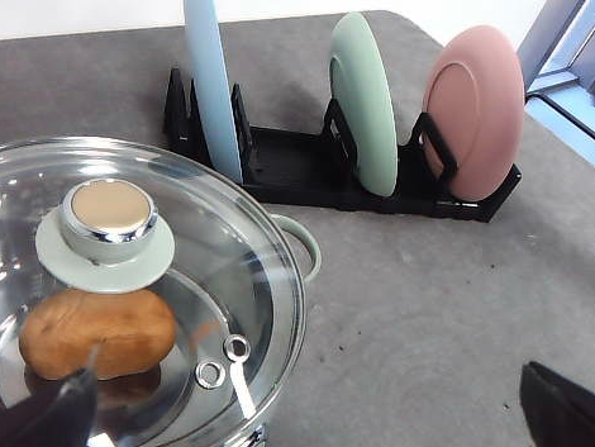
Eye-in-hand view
pink plate (x, y) = <474, 110>
black rack (x, y) = <313, 172>
green plate pixel = <363, 105>
greater camera distance (the surface at <452, 279>, the blue plate) = surface at <452, 279>
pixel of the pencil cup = Not in the image.
depth reading for the surface at <67, 141> (cm) = 40.6
depth of the surface at <182, 398> (cm) = 39.7
